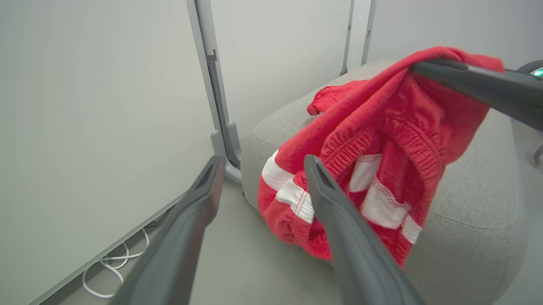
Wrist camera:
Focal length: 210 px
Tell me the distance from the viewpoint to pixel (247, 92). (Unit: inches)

32.3 in

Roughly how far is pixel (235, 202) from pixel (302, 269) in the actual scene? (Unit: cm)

33.6 cm

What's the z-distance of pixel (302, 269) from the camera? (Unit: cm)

56.5 cm

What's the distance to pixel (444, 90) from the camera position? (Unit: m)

0.133 m

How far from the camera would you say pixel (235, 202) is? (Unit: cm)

78.2 cm

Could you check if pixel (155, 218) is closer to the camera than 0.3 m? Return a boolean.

False

